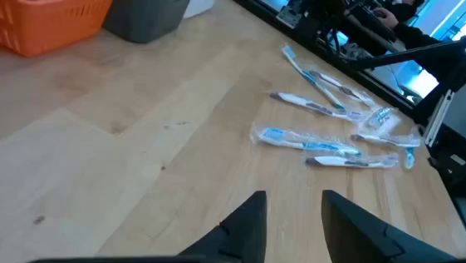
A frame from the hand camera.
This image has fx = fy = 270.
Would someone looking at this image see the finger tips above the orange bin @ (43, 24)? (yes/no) no
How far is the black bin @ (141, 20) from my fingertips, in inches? 12
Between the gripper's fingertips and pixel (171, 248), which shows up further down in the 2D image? pixel (171, 248)
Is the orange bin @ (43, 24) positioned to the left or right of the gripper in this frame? left
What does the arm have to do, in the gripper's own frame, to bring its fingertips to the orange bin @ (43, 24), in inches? 7 left, 3 up, 5 forward
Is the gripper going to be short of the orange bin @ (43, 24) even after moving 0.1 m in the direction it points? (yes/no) yes
